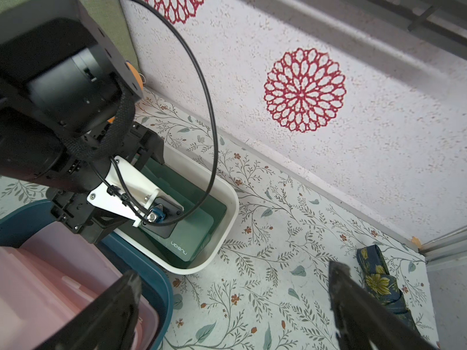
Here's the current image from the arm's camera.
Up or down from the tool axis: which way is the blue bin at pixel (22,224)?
down
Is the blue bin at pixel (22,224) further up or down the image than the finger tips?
up
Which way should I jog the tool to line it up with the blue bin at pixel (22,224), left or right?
left
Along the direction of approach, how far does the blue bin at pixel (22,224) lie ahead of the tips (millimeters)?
143
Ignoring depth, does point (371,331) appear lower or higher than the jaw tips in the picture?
lower
